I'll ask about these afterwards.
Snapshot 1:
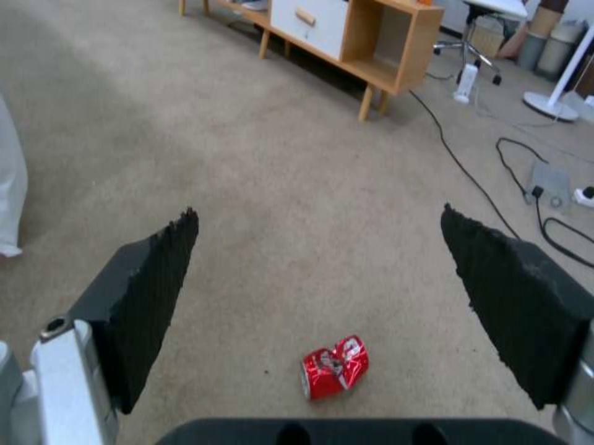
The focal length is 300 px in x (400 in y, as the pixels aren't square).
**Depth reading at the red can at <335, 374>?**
20.9 inches

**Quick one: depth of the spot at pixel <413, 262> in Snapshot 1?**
32.3 inches

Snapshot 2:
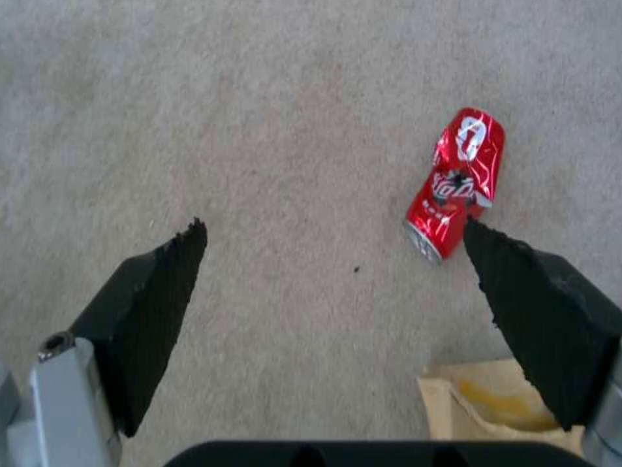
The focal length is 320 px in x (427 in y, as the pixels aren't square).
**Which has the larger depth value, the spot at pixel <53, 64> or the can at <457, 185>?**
the spot at pixel <53, 64>

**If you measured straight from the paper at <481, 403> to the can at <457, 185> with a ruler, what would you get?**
6.3 inches

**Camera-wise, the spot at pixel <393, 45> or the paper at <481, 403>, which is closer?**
the paper at <481, 403>

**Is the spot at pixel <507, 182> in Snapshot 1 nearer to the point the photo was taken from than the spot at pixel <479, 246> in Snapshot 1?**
no

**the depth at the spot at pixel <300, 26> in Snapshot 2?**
19.2 inches

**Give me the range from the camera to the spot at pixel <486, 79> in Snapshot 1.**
90.6 inches

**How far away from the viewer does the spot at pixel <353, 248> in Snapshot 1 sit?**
32.1 inches

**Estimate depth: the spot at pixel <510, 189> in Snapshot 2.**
14.5 inches

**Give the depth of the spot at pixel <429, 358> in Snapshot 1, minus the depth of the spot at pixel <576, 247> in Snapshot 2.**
11.6 inches

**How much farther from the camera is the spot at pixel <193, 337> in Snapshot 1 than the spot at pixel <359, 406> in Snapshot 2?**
9.7 inches

